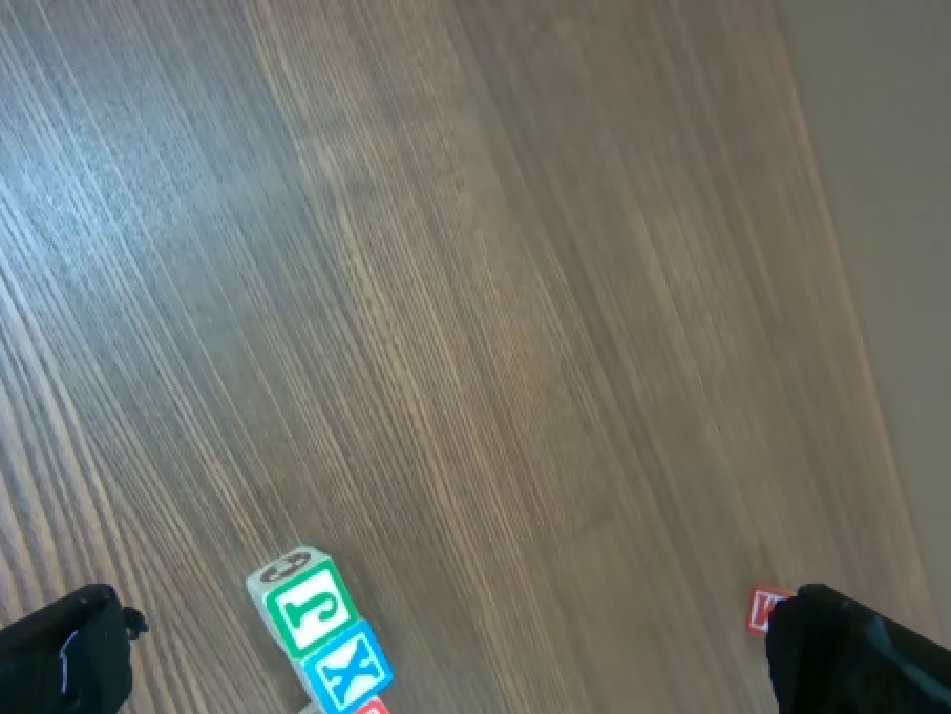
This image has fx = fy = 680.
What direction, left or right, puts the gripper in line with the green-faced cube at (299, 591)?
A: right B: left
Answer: B
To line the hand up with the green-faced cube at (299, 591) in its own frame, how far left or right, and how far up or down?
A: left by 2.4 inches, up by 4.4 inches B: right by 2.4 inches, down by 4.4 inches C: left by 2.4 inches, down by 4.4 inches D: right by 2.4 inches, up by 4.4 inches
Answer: C
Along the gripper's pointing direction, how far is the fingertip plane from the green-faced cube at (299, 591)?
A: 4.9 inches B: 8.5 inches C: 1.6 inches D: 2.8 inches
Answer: A
